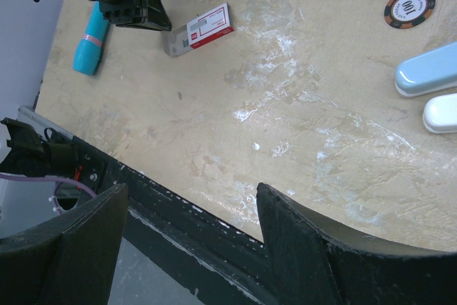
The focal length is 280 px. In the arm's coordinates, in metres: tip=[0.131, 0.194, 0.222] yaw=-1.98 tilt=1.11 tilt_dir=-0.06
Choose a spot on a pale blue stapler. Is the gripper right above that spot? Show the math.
Pale blue stapler: at (426, 73)
Spot straight below the gripper: (295, 207)
Error right in the image ≈ 0.127 m
Error up in the image ≈ 0.111 m
Image right, in the arm's axes = (cos(yaw), sin(yaw)) = (cos(-1.98), sin(-1.98)) = (-0.398, -0.917)
Image up, in the arm's axes = (-sin(yaw), cos(yaw)) = (0.917, -0.398)
Move = error right · image right + error up · image up = 0.127 · (-0.398, -0.917) + 0.111 · (0.917, -0.398) = (0.051, -0.161) m
Goal = tip + move = (0.131, 0.194) + (0.051, -0.161) = (0.182, 0.033) m
Length of the move = √(0.051² + (-0.161)²) = 0.169 m
Lined up (within 0.02 m)? 0.169 ≥ 0.02, so no
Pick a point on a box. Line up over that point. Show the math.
Box: at (211, 25)
Spot straight below the gripper: (295, 207)
Error right in the image ≈ -0.089 m
Error up in the image ≈ 0.250 m
Image right, in the arm's axes = (cos(yaw), sin(yaw)) = (cos(-1.98), sin(-1.98)) = (-0.398, -0.917)
Image up, in the arm's axes = (-sin(yaw), cos(yaw)) = (0.917, -0.398)
Move = error right · image right + error up · image up = -0.089 · (-0.398, -0.917) + 0.250 · (0.917, -0.398) = (0.265, -0.018) m
Goal = tip + move = (0.131, 0.194) + (0.265, -0.018) = (0.396, 0.176) m
Length of the move = √(0.265² + (-0.018)²) = 0.266 m
Lined up before moving (within 0.02 m)? 0.266 ≥ 0.02, so no
